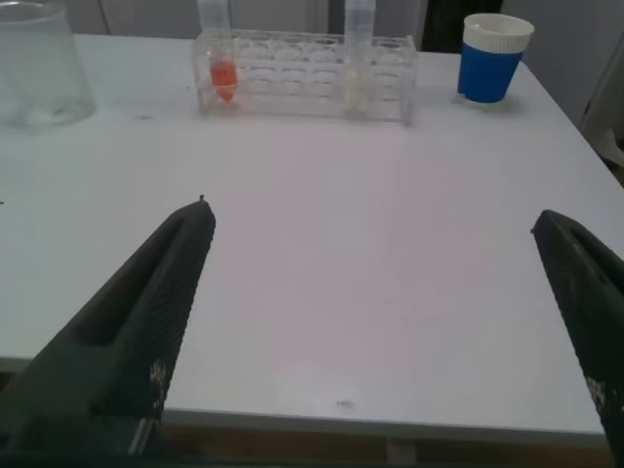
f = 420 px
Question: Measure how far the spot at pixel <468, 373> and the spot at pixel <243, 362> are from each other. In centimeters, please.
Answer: 13.4

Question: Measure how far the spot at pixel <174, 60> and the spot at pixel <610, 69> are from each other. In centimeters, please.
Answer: 146.7

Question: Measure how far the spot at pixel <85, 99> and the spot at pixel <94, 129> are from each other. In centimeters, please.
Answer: 4.4

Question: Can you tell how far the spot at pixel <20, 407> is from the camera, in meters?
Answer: 0.065

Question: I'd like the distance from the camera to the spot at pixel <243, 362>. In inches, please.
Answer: 10.0

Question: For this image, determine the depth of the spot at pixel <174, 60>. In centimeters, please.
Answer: 60.3

